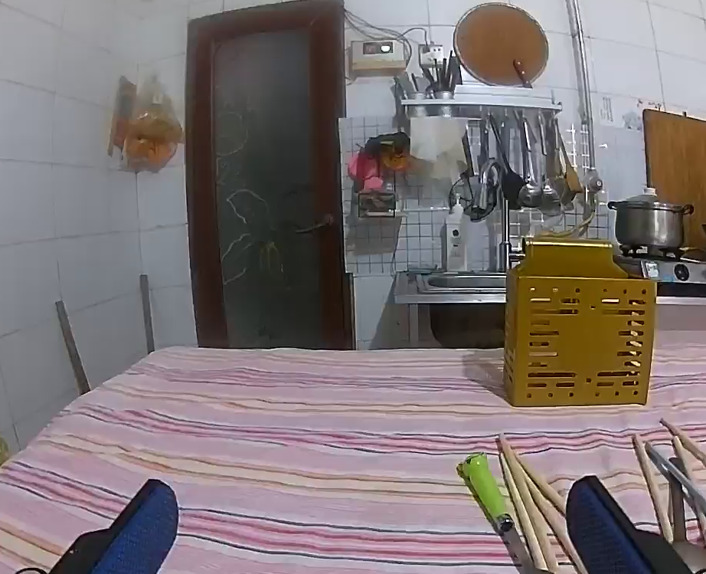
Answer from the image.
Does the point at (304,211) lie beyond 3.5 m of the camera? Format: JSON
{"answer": false}
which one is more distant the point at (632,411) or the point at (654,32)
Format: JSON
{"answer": "point at (654,32)"}
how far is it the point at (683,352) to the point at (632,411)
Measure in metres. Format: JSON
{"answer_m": 0.24}
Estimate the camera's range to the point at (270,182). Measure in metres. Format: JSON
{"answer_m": 1.79}
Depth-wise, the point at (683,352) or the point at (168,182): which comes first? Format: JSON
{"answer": "point at (683,352)"}
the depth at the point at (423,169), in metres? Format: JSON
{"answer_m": 1.59}
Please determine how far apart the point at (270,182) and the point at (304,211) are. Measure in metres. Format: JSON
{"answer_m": 0.18}
